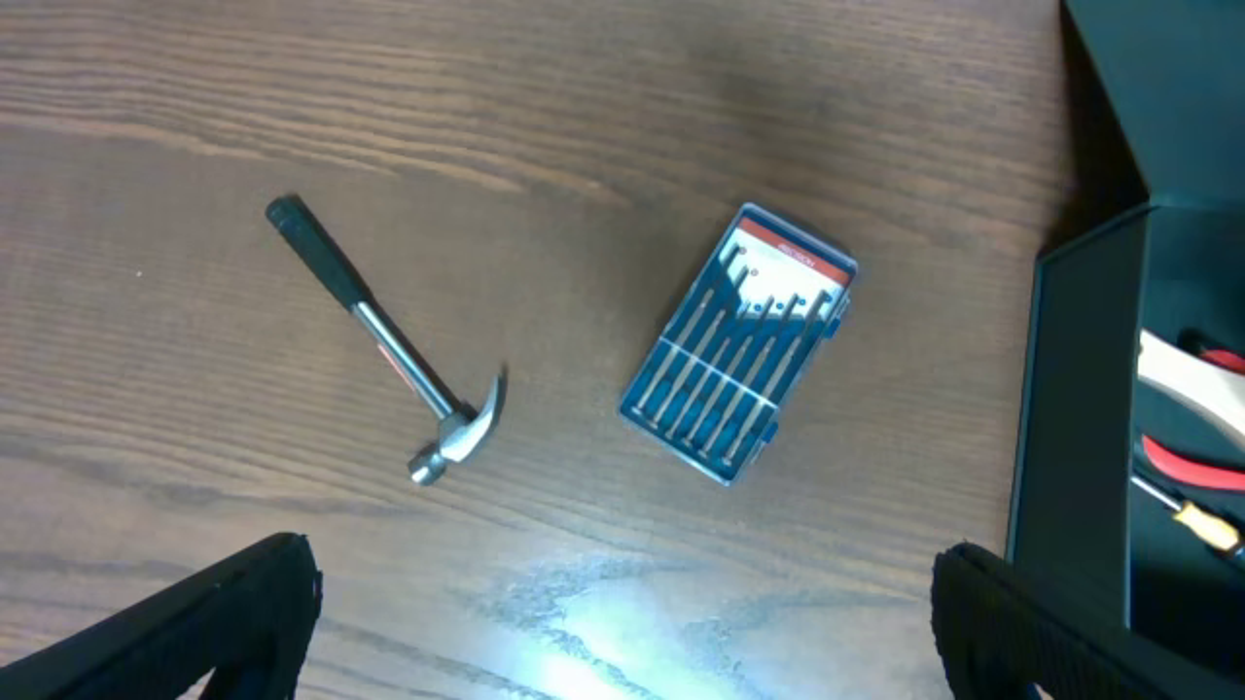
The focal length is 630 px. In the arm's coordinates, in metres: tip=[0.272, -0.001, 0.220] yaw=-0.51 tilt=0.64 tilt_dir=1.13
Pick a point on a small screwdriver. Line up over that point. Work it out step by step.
Small screwdriver: pixel (1212, 527)
Where the gripper would land: (648, 497)
Offset right in the picture ≈ 0.261 m
Offset up in the picture ≈ -0.011 m
Picture right, in the arm's axes = (cos(yaw), sin(yaw)) = (cos(-0.51), sin(-0.51)) = (0.873, -0.488)
Picture up, in the arm's axes = (-sin(yaw), cos(yaw)) = (0.488, 0.873)
Move = offset right × picture right + offset up × picture up = 0.261 × (0.873, -0.488) + (-0.011) × (0.488, 0.873) = (0.222, -0.137) m
New position = tip + move = (0.272, -0.001) + (0.222, -0.137) = (0.494, -0.138) m
Length of the move = √(0.222² + (-0.137)²) = 0.261 m
Already lined up (within 0.02 m)? 0.261 ≥ 0.02, so no
